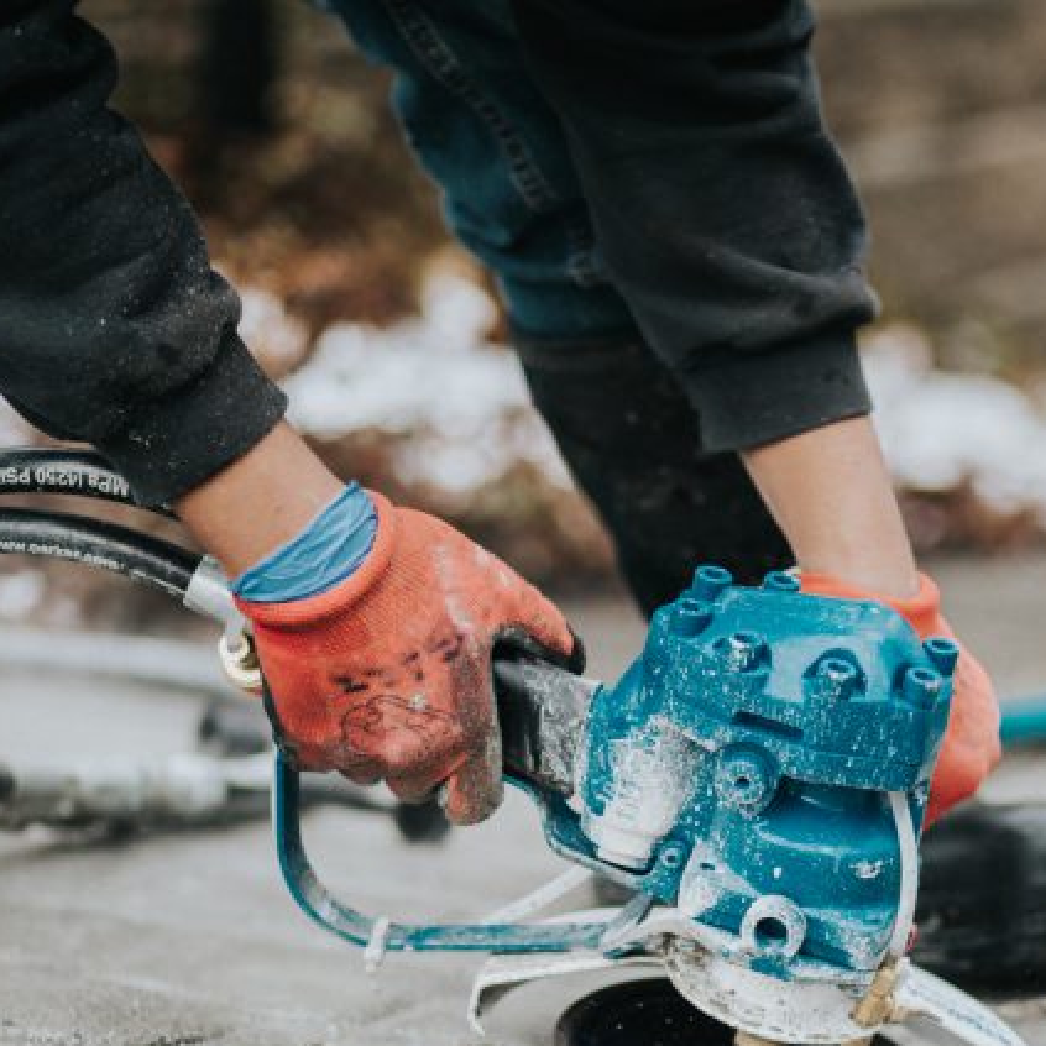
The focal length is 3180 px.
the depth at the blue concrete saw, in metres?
1.26 meters
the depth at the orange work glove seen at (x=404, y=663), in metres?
1.25 meters
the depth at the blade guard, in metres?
1.28 meters
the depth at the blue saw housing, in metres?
1.24 meters
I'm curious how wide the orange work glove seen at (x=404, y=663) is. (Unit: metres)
0.10 meters
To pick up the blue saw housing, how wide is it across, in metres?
0.13 meters
